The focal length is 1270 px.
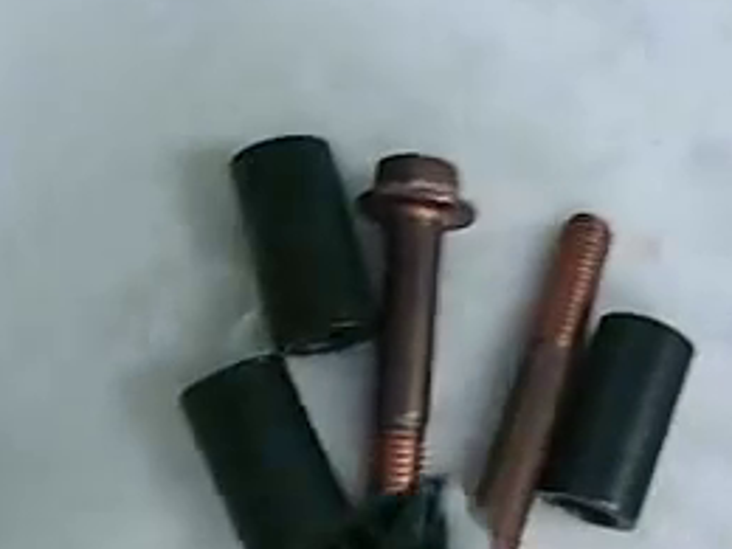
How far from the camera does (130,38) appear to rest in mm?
230

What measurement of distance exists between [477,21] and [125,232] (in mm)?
76

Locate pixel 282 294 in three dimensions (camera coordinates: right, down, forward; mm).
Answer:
(-13, 3, 205)

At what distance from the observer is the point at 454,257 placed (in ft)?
0.74

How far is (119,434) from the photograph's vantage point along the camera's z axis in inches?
8.20

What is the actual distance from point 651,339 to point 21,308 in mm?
102

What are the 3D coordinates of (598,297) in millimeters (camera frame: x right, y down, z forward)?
(42, 4, 227)

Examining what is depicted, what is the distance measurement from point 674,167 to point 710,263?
20 mm

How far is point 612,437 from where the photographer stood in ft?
0.67

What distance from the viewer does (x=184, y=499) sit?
0.21m

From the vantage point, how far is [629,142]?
23.8 cm

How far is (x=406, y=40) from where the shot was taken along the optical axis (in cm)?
23.7

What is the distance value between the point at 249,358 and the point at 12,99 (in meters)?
0.06

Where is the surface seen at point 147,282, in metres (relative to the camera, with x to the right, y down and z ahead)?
(-0.036, 0.002, 0.216)

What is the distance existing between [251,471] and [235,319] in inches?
1.22

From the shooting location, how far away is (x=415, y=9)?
9.44 inches

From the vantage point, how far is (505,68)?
0.24 meters
